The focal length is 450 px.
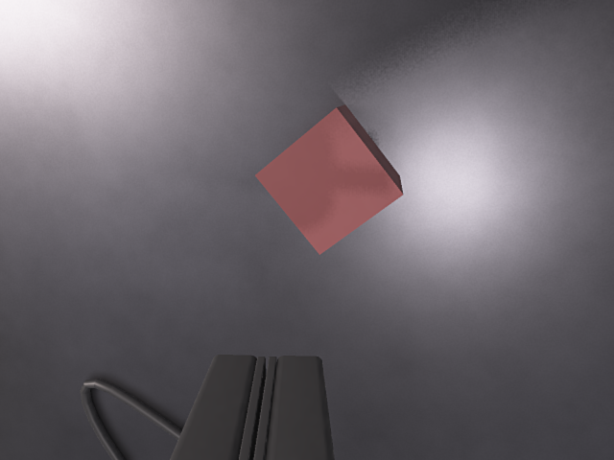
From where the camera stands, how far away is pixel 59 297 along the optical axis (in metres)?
0.276

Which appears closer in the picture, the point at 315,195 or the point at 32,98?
the point at 315,195

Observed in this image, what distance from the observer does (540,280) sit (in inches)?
8.87

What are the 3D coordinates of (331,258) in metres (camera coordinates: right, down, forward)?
(0.013, 0.015, 0.240)

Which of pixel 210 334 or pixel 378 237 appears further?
pixel 210 334

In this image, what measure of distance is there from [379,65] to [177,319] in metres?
0.178

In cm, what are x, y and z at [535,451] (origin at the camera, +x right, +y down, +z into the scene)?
(12.8, 12.4, 25.4)

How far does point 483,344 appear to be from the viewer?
0.240 m

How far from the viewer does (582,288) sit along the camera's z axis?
22.3 centimetres

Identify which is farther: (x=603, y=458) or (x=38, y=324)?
(x=38, y=324)

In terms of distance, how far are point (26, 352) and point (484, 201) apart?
0.292m

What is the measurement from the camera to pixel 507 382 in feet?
0.802

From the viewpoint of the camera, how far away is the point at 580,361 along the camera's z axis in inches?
9.22

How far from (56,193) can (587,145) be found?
0.897 ft

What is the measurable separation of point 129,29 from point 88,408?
9.08 inches

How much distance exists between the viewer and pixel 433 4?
19.8cm

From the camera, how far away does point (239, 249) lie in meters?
0.247

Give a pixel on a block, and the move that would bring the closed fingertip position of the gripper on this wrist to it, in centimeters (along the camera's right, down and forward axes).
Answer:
[332,179], offset (1.9, -5.4, 8.6)
